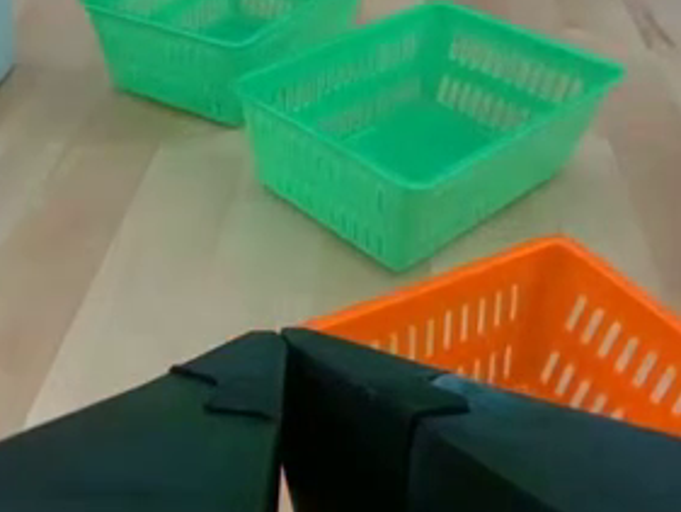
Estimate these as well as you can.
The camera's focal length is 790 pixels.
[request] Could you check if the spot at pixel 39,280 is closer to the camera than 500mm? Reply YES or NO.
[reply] YES.
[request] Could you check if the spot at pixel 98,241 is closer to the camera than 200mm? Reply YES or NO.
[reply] NO.
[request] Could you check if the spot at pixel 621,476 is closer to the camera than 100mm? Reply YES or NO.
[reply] YES.
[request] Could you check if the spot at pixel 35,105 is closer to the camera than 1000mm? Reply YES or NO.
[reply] YES.
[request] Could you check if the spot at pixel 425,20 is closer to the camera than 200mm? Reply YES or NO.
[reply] NO.
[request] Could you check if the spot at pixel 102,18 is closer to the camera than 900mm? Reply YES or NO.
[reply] YES.
